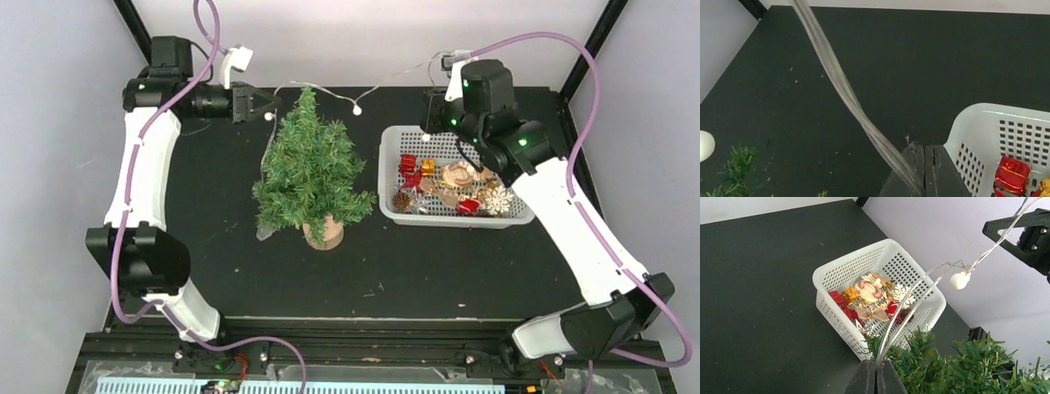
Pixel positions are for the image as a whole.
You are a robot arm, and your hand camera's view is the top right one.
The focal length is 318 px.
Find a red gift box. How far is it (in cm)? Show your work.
Position in the image: (1013, 175)
Opposite edges: (1006, 190), (1019, 160)
Span in pixels = √((1019 − 1006)² + (190 − 160)²) = 33 px
Physical span ≈ 3.9 cm
Distance from the camera = focal length × physical span ÷ span in pixels = 318 × 3.9 ÷ 33 = 37.6 cm
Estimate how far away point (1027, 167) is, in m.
0.392
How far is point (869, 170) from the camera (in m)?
0.489
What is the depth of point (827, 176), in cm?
50.3
